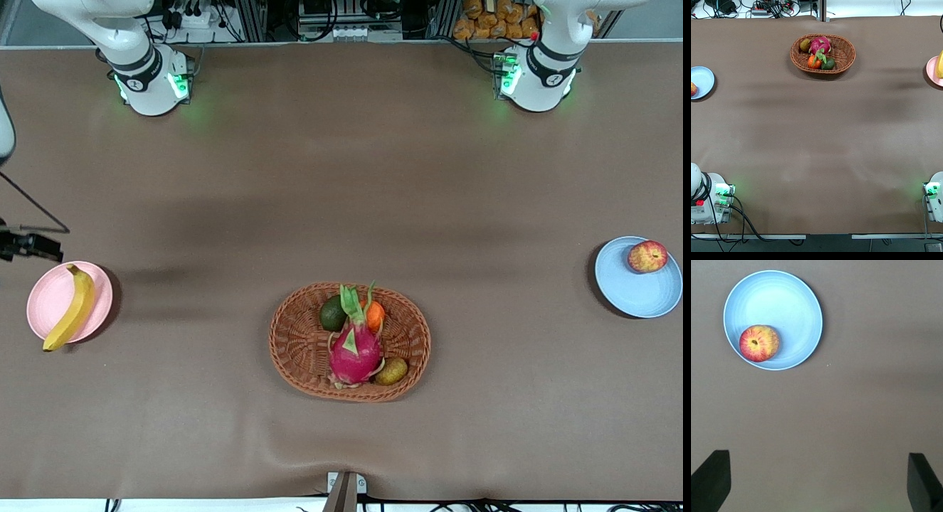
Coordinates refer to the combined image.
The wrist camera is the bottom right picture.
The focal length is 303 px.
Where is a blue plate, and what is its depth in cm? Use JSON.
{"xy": [786, 306], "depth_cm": 61.1}
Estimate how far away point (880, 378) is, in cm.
64.1
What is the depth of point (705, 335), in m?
0.635
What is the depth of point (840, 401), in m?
0.655
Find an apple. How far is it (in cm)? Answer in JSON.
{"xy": [759, 342], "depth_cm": 57.4}
